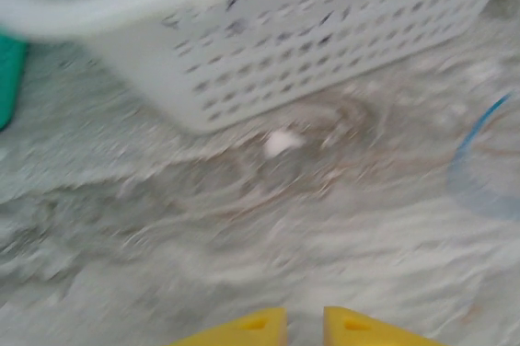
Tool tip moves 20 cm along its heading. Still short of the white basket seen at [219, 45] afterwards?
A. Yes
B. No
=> B
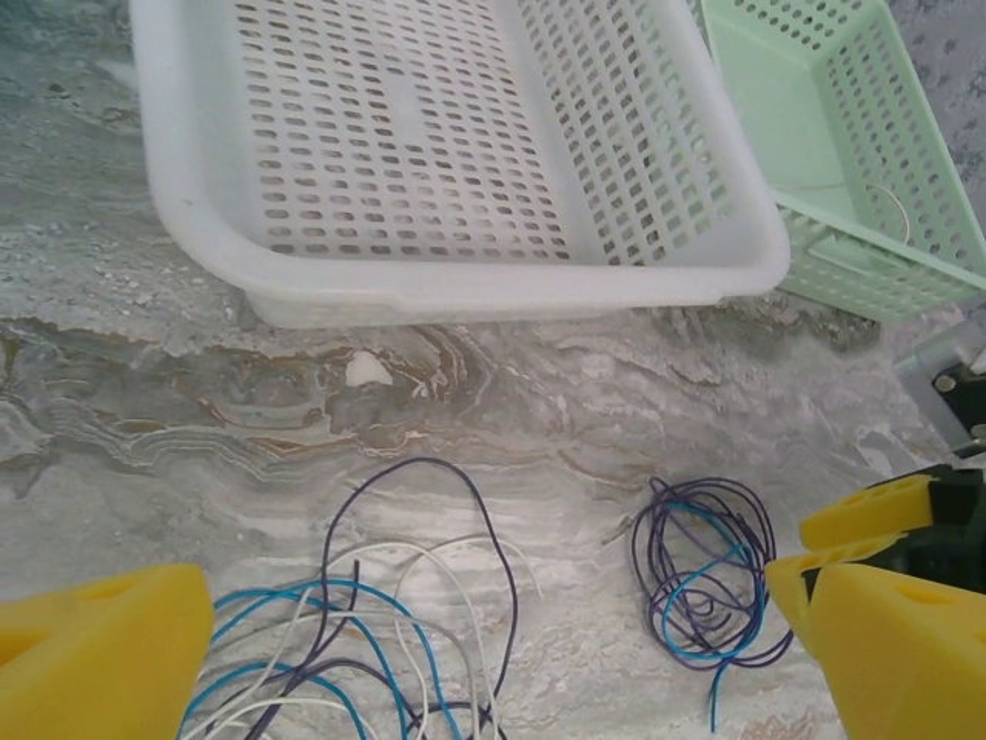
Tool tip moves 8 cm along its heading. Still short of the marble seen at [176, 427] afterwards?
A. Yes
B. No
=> A
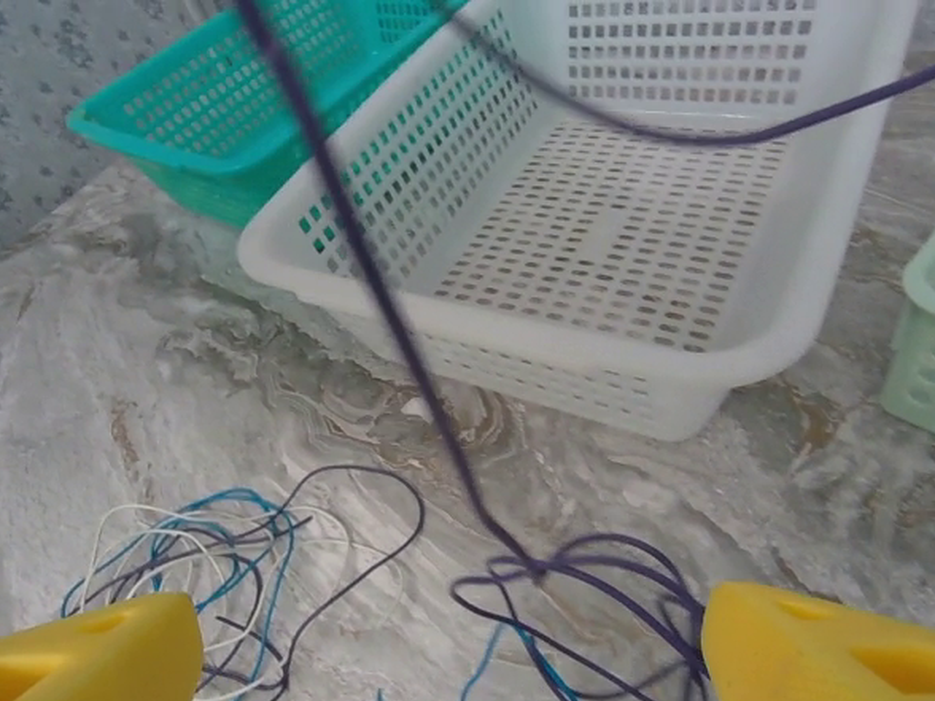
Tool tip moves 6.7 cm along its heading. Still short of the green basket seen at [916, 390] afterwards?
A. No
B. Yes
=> B
